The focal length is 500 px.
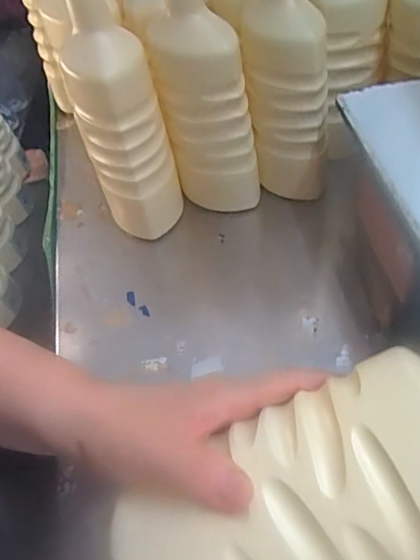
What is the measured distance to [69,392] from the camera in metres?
0.293

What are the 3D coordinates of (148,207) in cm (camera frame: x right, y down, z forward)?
(-5.4, -6.7, 49.3)

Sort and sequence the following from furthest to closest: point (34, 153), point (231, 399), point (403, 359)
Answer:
point (34, 153)
point (231, 399)
point (403, 359)

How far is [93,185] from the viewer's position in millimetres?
609

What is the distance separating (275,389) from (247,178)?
29.9 centimetres

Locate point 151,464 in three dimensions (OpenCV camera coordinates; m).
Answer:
(-0.026, 0.088, 0.236)

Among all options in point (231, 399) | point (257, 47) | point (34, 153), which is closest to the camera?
point (231, 399)

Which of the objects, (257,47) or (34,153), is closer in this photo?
(257,47)

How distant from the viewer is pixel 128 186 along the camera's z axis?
480mm

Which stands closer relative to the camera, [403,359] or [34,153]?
[403,359]

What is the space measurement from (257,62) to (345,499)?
0.389m

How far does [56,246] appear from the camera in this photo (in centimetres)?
54.6

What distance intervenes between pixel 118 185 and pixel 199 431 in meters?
0.297

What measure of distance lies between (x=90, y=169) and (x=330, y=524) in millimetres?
516

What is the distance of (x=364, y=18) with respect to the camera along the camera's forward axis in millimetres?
460

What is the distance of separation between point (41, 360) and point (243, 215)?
0.295m

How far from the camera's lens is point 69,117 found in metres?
0.673

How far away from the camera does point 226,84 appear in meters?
0.443

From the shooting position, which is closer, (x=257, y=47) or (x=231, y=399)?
(x=231, y=399)

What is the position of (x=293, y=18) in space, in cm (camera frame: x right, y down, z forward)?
(7.3, -21.6, 42.2)

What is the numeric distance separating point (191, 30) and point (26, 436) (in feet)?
1.095

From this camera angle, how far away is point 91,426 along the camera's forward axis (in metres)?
0.267

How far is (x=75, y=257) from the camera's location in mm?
540
